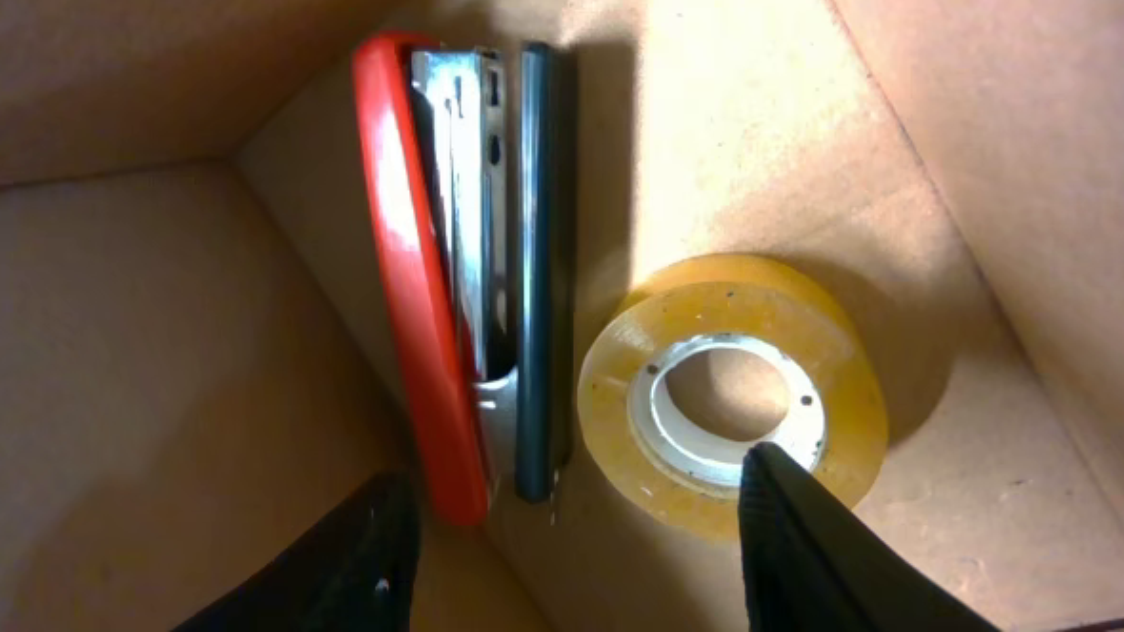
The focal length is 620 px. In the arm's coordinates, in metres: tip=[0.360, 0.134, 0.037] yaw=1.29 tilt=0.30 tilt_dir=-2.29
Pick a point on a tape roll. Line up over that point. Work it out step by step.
Tape roll: at (734, 299)
Going straight down, the gripper lands at: (598, 415)
Offset right in the image: about 0.024 m
Offset up in the image: about 0.026 m
Image right, in the arm's axes = (cos(yaw), sin(yaw)) = (cos(1.29), sin(1.29)) = (0.277, 0.961)
Image up, in the arm's axes = (-sin(yaw), cos(yaw)) = (-0.961, 0.277)
Move = offset right * image right + offset up * image up = 0.024 * (0.277, 0.961) + 0.026 * (-0.961, 0.277) = (-0.018, 0.030) m
Target = tip + move = (0.360, 0.134) + (-0.018, 0.030) = (0.342, 0.164) m
Distance to move = sqrt((-0.018)^2 + 0.030^2) = 0.035 m
Lined up before moving (within 0.02 m)? 0.035 >= 0.02, so no
